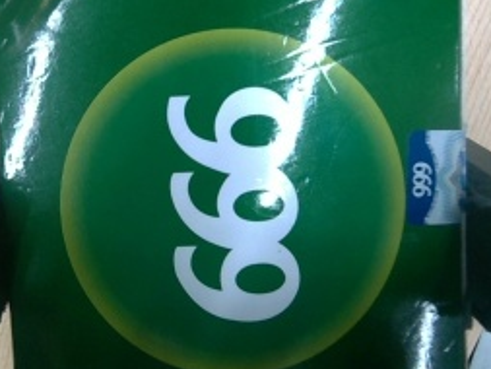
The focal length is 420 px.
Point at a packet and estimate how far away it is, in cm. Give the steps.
Position in the image: (228, 63)
Opposite edges: (3, 158), (463, 156)
Span in the image = sqrt((463 - 3)^2 + (158 - 156)^2) = 460 px
Actual span ≈ 8.1 cm
Depth = focal length * actual span / span in the image = 420 * 8.1 / 460 = 7.4 cm
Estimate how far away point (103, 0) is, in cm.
7.1
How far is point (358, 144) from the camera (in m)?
0.07
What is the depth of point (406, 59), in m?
0.07
